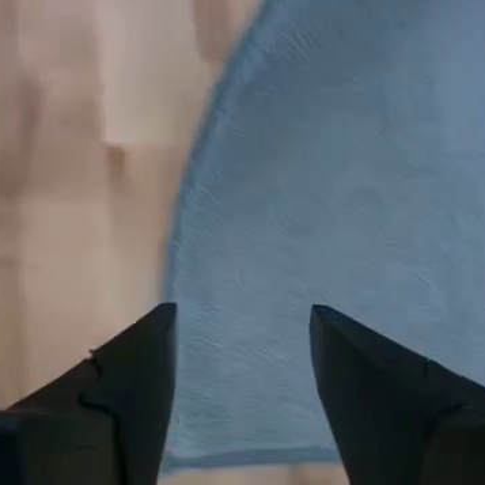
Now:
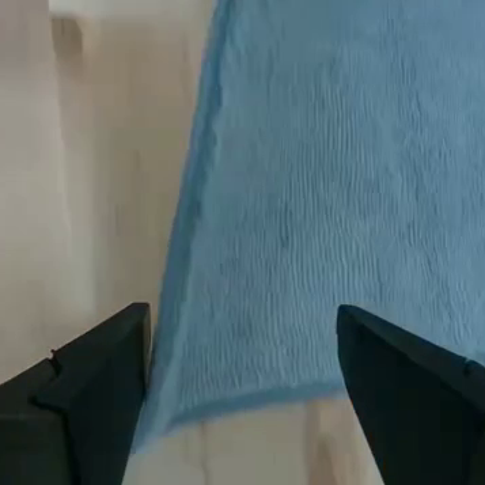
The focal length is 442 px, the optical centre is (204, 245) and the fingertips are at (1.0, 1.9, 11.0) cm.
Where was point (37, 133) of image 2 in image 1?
[91, 235]
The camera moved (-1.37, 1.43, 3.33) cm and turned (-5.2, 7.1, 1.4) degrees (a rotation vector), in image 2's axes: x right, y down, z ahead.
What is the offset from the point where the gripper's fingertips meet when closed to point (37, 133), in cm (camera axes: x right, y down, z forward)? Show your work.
Same point in image 1: (91, 235)
Lens distortion: small
Corrected for the turn = (91, 235) rotated by (5.2, -7.1, -1.4) degrees = (29, 197)
Shift in y = 197 - 133 = 64 px
Pixels from centre = 197 - 245 = -48 px
Depth = (focal length × move down - pixels from centre × move ahead) / shift = (442 × 1.43 - (-48) × 3.33) / 64 = (632.06 - (-159.84)) / 64 = 791.9 / 64 = 12.4 cm
Right of the camera = (x - centre x) × depth / focal length = (37 - 204) × 12.4 / 442 = -4.7 cm
Down from the camera = (y - centre y) × depth / focal length = (133 - 245) × 12.4 / 442 = -3.1 cm
From the fingertips = (right, down, depth) - fingertips = (-4.7, -3.1, 12.4) - (1.0, 1.9, 11.0) = (-5.7, -5.0, 1.4) cm
Would closing now pinch that exact spot? no
